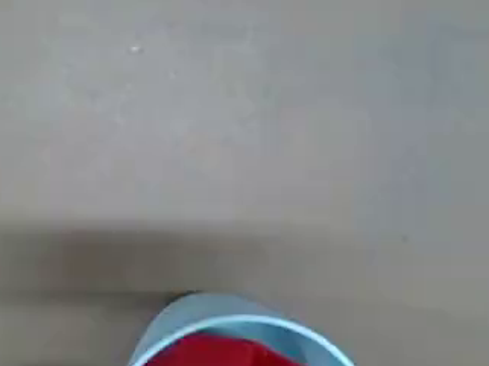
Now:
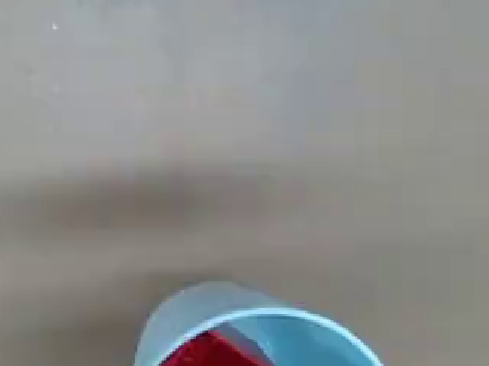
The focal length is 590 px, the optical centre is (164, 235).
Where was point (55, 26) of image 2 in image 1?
[139, 50]
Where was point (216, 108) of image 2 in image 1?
[310, 180]
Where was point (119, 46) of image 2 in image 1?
[210, 87]
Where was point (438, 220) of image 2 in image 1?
out of view
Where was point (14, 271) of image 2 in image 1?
[29, 333]
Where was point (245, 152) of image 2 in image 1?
[334, 238]
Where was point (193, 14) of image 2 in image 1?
[303, 66]
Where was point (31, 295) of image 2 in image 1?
out of view
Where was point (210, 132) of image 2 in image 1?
[298, 208]
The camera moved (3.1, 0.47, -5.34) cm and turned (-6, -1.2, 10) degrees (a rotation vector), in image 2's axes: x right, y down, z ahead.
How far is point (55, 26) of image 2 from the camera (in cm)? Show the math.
Match in image 1: (139, 50)
Lens distortion: small
Without the rotation = (139, 50) rotated by (6, 1.2, -10) degrees = (112, -13)
Disparity in x = 112 - 55 = 57 px
Pixels from centre = 112 - 164 = -52 px
Depth = (focal length * move right - pixels from centre * move ahead) / disparity = (590 * 3.1 - (-52) * (-5.34)) / 57 = (1829 - 277.68) / 57 = 1551.32 / 57 = 27.2 cm
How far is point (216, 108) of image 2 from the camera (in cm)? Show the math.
Match in image 1: (310, 180)
Lens distortion: small
Without the rotation = (310, 180) rotated by (6, 1.2, -10) degrees = (308, 90)
Disparity in x = 308 - 216 = 92 px
Pixels from centre = 308 - 164 = 144 px
Depth = (focal length * move right - pixels from centre * move ahead) / disparity = (590 * 3.1 - 144 * (-5.34)) / 92 = (1829 - (-768.96)) / 92 = 2597.96 / 92 = 28.2 cm
